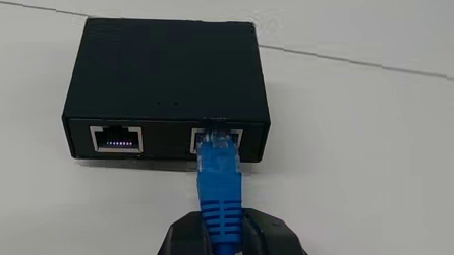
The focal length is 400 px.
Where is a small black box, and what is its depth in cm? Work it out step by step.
Location: (166, 67)
Endpoints: (68, 89), (265, 95)
Size in pixels = sqrt((265 - 68)^2 + (95 - 89)^2) = 197 px
Actual size: about 5.8 cm
Distance from the camera = focal length * actual size / size in pixels = 400 * 5.8 / 197 = 11.8 cm
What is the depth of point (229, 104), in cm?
11.6
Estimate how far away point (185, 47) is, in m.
0.130
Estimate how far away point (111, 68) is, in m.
0.123
